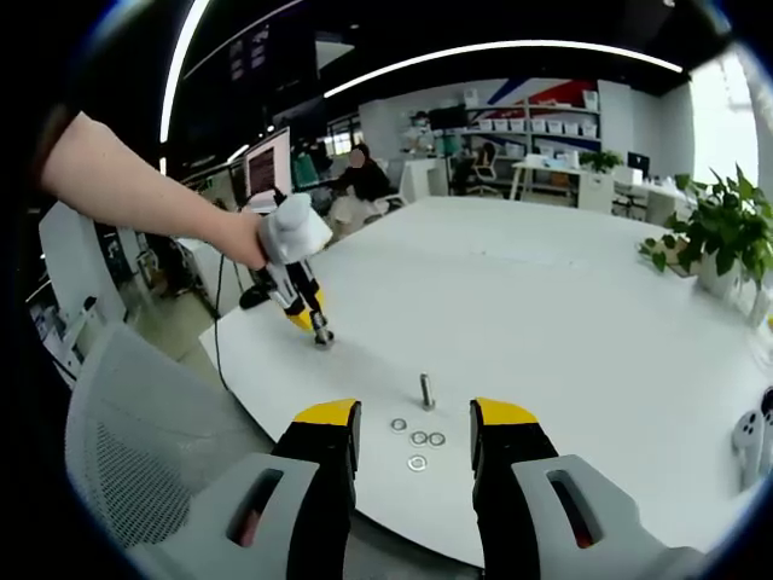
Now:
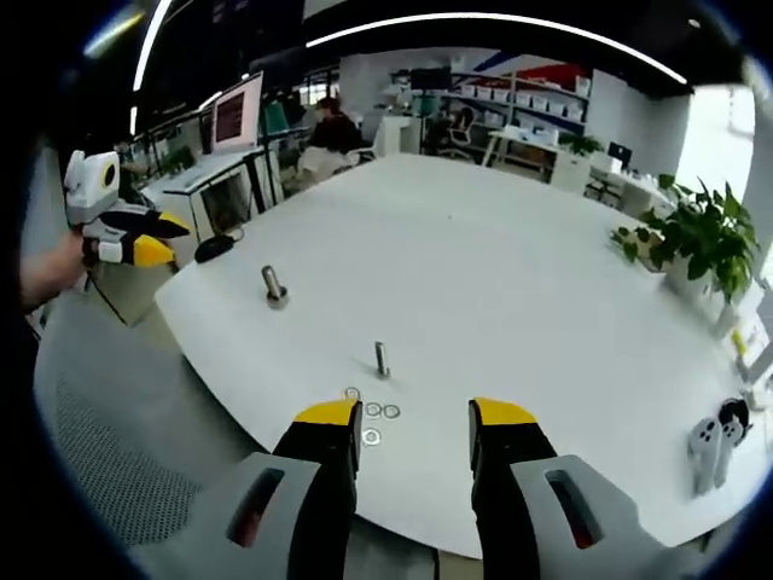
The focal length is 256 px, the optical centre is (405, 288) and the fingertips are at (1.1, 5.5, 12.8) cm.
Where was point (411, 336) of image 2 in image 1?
[452, 364]
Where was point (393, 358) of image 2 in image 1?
[437, 388]
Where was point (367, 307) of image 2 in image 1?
[411, 344]
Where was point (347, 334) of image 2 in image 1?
[393, 369]
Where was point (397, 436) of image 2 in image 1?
[442, 462]
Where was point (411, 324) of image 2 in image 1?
[453, 356]
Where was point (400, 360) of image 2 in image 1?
[444, 390]
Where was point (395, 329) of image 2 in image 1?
[437, 359]
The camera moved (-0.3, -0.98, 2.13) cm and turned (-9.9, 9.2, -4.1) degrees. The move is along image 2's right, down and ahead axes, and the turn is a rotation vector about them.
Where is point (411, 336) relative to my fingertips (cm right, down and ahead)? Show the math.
Match in image 1: (452, 364)
Lens distortion: too large to triangulate
Depth ≈ 33.6 cm
Right of the camera = (x - centre x) × depth / focal length = (411 - 405) × 33.6 / 256 = 0.8 cm
Down from the camera = (y - centre y) × depth / focal length = (336 - 288) × 33.6 / 256 = 6.3 cm
From the fingertips = (right, down, depth) - fingertips = (0.8, 6.3, 33.6) - (1.1, 5.5, 12.8) = (-0.3, 0.8, 20.8) cm
Between the fingers? no
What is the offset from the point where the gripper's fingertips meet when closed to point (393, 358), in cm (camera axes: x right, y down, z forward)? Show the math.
Match in image 1: (437, 388)
Lens distortion: too large to triangulate
Depth ≈ 31.0 cm
Right of the camera ≈ -1.5 cm
Down from the camera ≈ 8.7 cm
From the fingertips = (right, down, depth) - fingertips = (-1.5, 8.7, 31.0) - (1.1, 5.5, 12.8) = (-2.6, 3.2, 18.2) cm
Between the fingers? no
